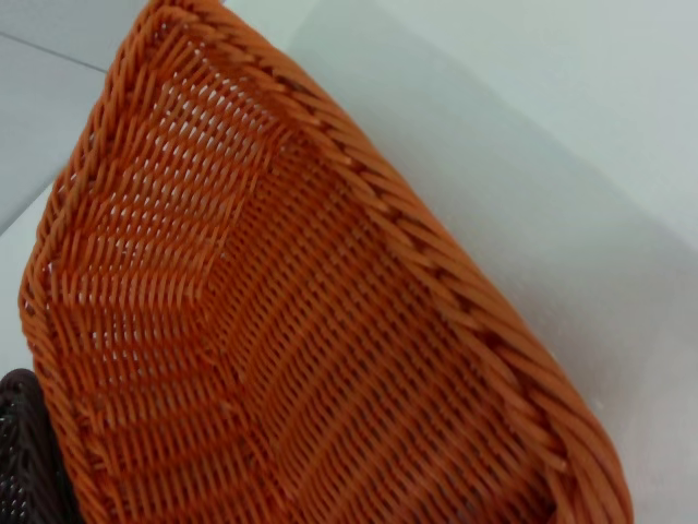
If I'm looking through this camera, how far away is the spot at (37,415)?
A: 84 mm
B: 352 mm
C: 172 mm
D: 717 mm
B
By what amount is the spot at (488,45) deeper than the spot at (590,284)?
A: 47 mm
B: 72 mm
A
Estimate the camera's range to the spot at (183,498).
A: 1357 mm
B: 330 mm
C: 669 mm
B
Looking at this photo, is the spot at (651,308) or the spot at (249,435) farther from where the picture was taken?
A: the spot at (651,308)
B: the spot at (249,435)
B
Please report the distance between the lens and the spot at (532,19).
A: 472 mm
B: 291 mm
B
Next, the distance between the spot at (183,498) and the spot at (488,45).
A: 524 mm
B: 131 mm
C: 66 mm
D: 262 mm
D
